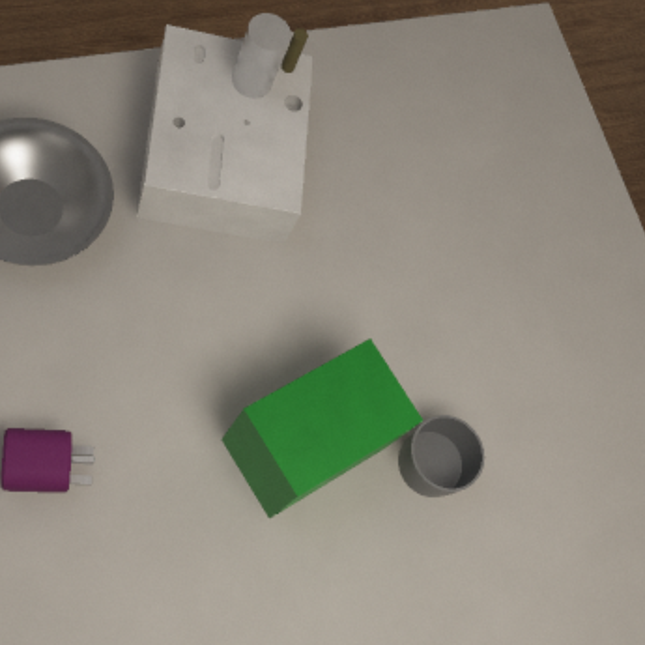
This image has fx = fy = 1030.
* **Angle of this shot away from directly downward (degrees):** 26 degrees
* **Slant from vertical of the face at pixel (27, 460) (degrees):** 88 degrees
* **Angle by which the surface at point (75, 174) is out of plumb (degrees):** 54 degrees
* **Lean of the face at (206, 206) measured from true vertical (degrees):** 1 degree
